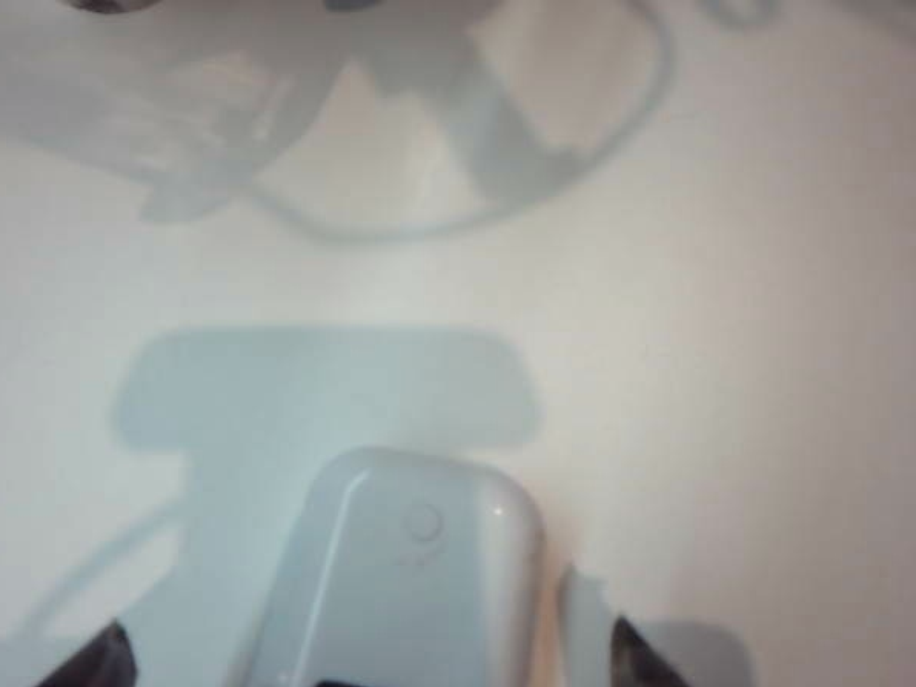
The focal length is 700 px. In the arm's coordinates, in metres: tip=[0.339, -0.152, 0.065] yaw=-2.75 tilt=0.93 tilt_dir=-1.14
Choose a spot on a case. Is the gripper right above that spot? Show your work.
Case: at (395, 590)
Where the gripper would land: (377, 653)
Offset right in the image ≈ 0.002 m
Offset up in the image ≈ 0.009 m
Image right, in the arm's axes = (cos(yaw), sin(yaw)) = (cos(-2.75), sin(-2.75)) = (-0.924, -0.382)
Image up, in the arm's axes = (-sin(yaw), cos(yaw)) = (0.382, -0.924)
Move = offset right · image right + offset up · image up = 0.002 · (-0.924, -0.382) + 0.009 · (0.382, -0.924) = (0.002, -0.009) m
Target = tip + move = (0.339, -0.152) + (0.002, -0.009) = (0.341, -0.161) m
Distance to move = √(0.002² + (-0.009)²) = 0.009 m
Lined up (within 0.02 m)? 0.009 < 0.02, so yes
